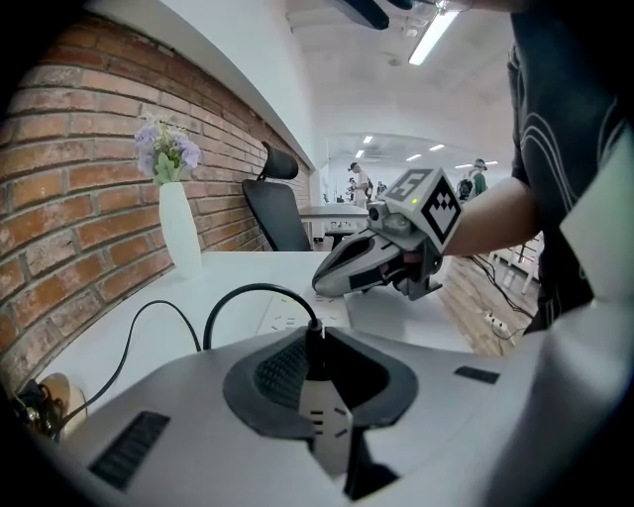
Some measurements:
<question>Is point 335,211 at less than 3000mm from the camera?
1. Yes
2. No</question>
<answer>1. Yes</answer>
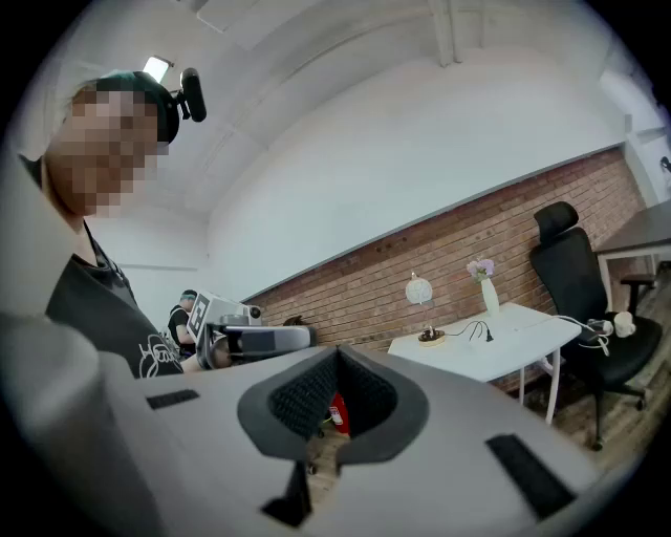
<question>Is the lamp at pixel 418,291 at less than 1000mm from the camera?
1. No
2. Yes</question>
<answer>2. Yes</answer>
